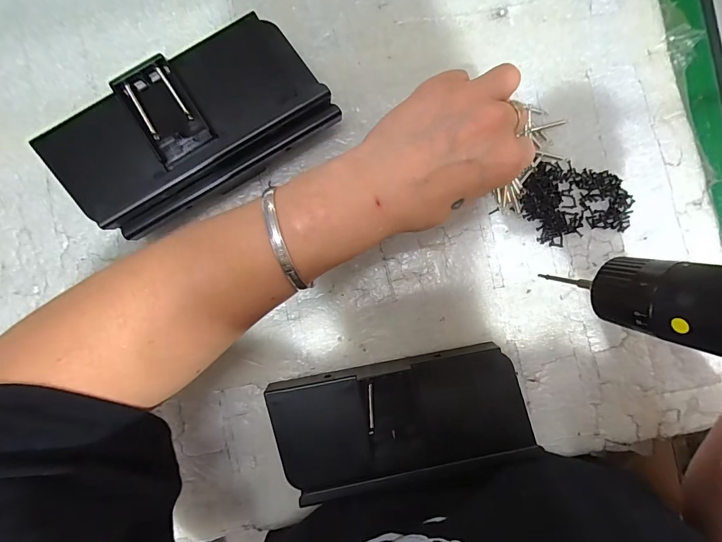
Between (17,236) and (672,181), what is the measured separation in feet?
1.613

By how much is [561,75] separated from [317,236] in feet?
0.806

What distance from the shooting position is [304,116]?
253 millimetres

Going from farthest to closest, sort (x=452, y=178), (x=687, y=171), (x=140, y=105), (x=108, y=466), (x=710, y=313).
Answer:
1. (x=687, y=171)
2. (x=140, y=105)
3. (x=452, y=178)
4. (x=108, y=466)
5. (x=710, y=313)

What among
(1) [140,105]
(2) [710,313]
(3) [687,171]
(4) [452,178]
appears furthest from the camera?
(3) [687,171]

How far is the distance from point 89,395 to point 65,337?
25mm

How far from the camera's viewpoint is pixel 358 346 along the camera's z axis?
0.277 metres

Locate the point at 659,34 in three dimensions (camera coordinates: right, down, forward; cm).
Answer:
(23.5, -18.6, 29.1)

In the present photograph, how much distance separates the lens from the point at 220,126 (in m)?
0.256

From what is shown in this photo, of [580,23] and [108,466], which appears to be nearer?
[108,466]

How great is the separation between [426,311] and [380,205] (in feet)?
0.374

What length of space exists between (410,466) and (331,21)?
1.091 ft

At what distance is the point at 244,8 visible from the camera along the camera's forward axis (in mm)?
295

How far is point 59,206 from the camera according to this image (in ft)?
0.954

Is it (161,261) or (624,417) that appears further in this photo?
(624,417)

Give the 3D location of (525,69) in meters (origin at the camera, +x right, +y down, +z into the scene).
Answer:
(0.128, -0.155, 0.290)

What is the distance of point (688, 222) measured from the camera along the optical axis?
27.9 cm

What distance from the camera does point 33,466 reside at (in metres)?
0.135

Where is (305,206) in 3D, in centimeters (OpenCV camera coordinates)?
(-2.6, -3.1, 18.4)

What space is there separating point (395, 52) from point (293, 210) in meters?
0.186

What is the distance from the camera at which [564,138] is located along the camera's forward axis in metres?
0.283

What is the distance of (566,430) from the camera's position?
26.9cm

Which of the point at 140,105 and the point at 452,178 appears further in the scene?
the point at 140,105
